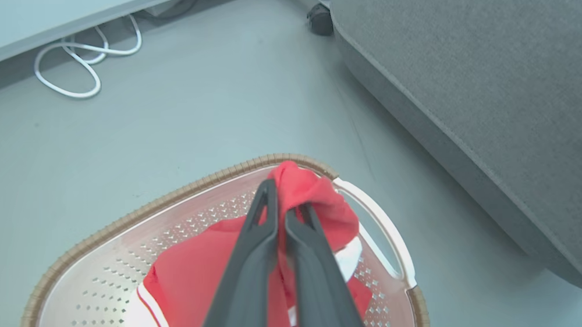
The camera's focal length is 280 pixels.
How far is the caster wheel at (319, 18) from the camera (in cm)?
56.0
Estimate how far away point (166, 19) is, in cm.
58.9
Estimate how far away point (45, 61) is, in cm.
50.9
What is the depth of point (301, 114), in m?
0.514
